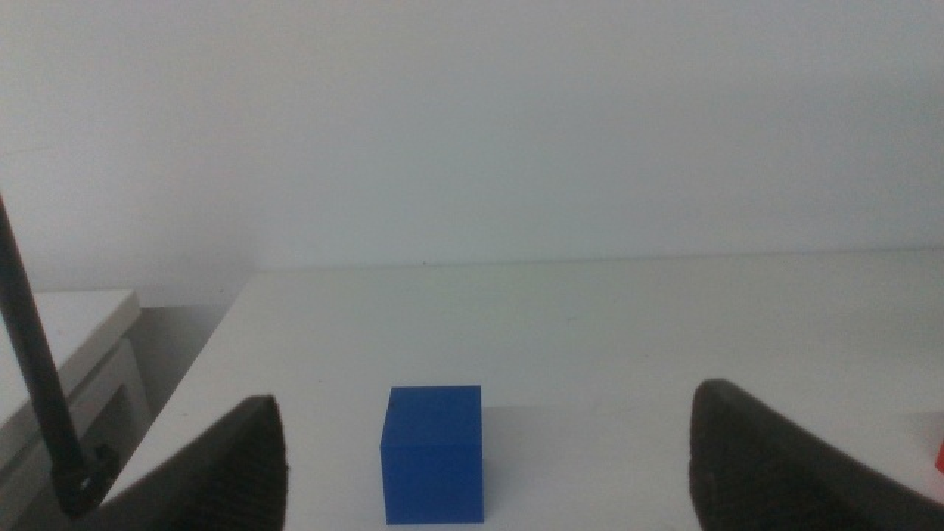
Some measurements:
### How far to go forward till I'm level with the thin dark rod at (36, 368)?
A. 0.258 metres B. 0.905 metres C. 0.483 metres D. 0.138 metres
A. 0.258 metres

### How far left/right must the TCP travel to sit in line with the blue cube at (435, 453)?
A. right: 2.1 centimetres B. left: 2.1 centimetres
B. left: 2.1 centimetres

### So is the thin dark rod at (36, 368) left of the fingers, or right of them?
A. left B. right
A. left

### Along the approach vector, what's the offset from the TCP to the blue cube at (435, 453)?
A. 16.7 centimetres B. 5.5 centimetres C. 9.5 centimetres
A. 16.7 centimetres

